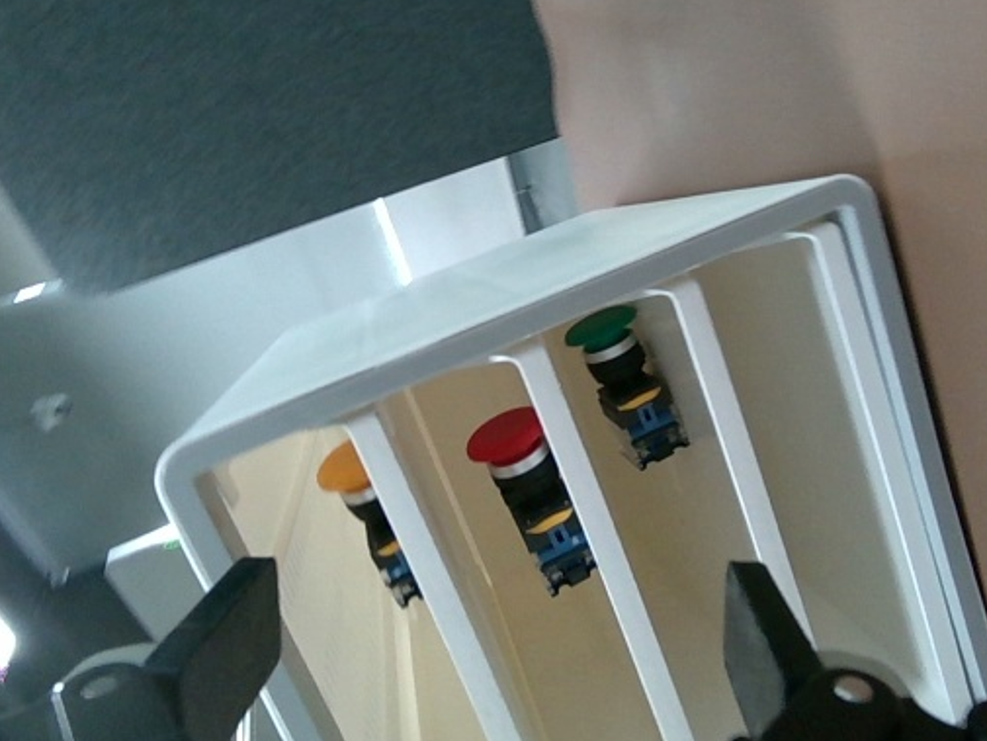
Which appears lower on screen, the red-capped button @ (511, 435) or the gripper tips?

the gripper tips

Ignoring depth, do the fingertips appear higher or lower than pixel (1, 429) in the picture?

lower

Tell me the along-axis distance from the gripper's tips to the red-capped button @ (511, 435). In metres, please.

0.166

